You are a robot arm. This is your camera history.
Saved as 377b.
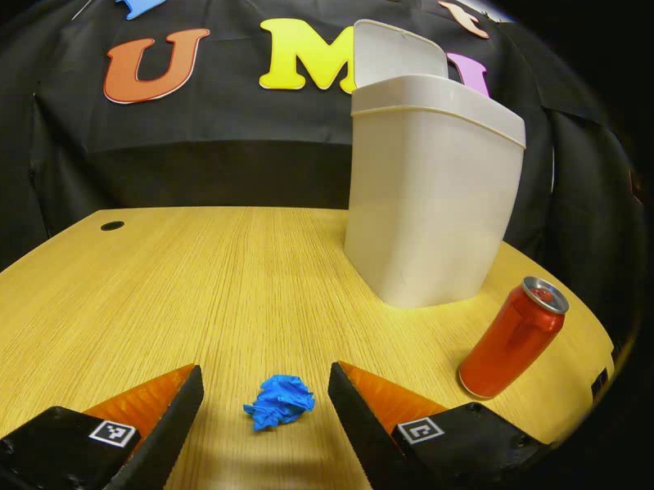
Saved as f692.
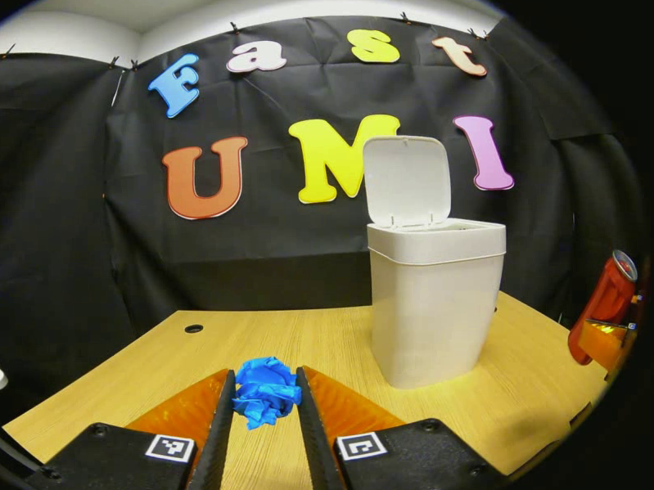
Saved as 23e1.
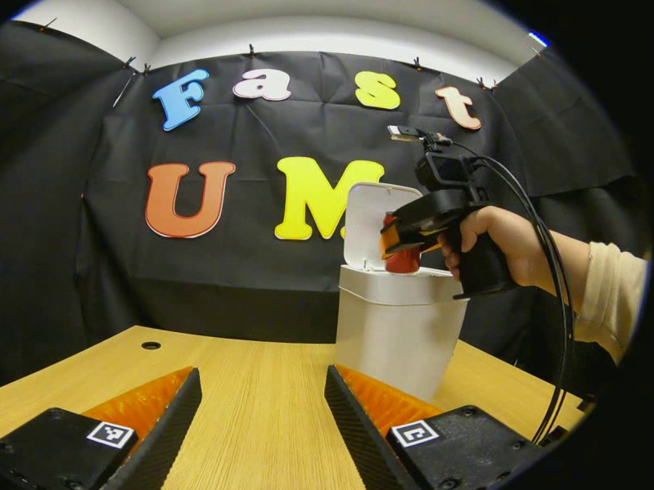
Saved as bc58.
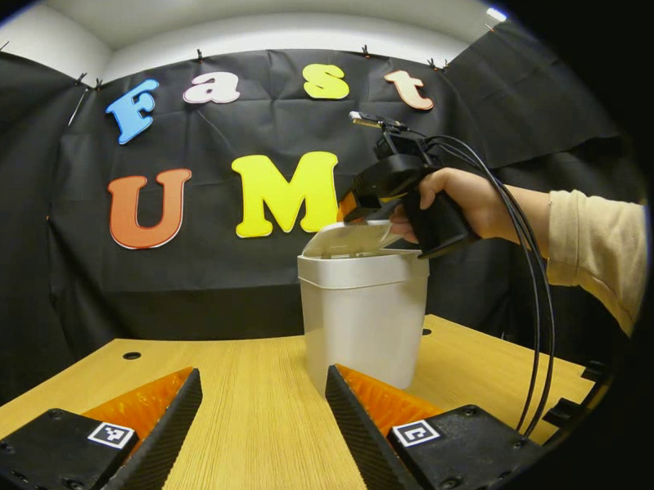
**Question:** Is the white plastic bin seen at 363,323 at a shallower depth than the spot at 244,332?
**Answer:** yes

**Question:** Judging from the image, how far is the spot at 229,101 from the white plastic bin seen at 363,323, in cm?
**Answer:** 93.9cm

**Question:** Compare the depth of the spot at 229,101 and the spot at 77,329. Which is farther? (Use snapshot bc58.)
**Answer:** the spot at 229,101

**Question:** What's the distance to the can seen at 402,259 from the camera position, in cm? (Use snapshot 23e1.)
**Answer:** 38.3cm

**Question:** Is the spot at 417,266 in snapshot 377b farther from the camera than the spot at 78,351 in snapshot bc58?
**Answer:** no

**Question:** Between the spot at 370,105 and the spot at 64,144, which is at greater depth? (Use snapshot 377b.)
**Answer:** the spot at 64,144

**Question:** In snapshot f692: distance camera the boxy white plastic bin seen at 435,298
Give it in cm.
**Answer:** 31.9cm

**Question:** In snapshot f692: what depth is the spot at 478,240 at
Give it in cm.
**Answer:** 30.8cm

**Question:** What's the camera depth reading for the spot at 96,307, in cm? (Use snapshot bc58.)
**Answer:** 57.9cm

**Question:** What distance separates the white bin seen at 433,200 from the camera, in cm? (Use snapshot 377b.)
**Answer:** 23.0cm

